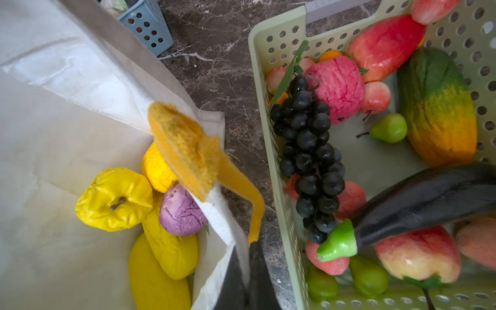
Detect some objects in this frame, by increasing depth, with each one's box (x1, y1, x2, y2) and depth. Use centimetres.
1. dark purple eggplant: [317, 162, 496, 262], 14.0 cm
2. green orange papaya: [397, 48, 477, 166], 16.6 cm
3. red artificial fruit: [306, 240, 350, 275], 16.6 cm
4. green pear: [349, 255, 389, 298], 17.0 cm
5. purple artificial vegetable: [159, 184, 207, 237], 17.2 cm
6. pink wrinkled ball: [305, 56, 365, 124], 17.6 cm
7. green pear: [306, 264, 339, 302], 17.8 cm
8. yellow artificial fruit: [75, 168, 153, 232], 18.2 cm
9. red artificial fruit: [346, 15, 426, 83], 18.5 cm
10. green pear: [357, 113, 407, 144], 18.7 cm
11. yellow artificial fruit: [142, 191, 199, 280], 19.0 cm
12. yellow artificial fruit: [129, 234, 191, 310], 19.3 cm
13. red artificial fruit: [286, 174, 300, 202], 19.5 cm
14. yellow artificial fruit: [141, 143, 177, 193], 19.9 cm
15. yellow artificial fruit: [318, 50, 343, 62], 21.9 cm
16. blue plastic basket: [118, 0, 173, 56], 26.8 cm

